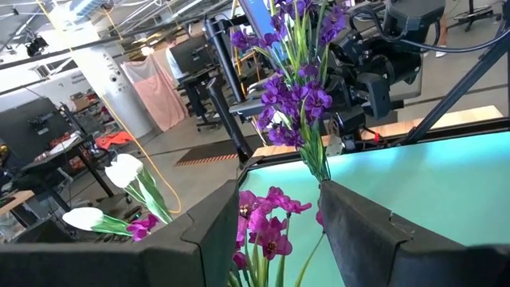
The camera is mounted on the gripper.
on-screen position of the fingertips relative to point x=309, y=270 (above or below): above
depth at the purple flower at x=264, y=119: 15.1 inches
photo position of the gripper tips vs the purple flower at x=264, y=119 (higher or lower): lower
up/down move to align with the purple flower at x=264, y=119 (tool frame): down by 1.5 inches
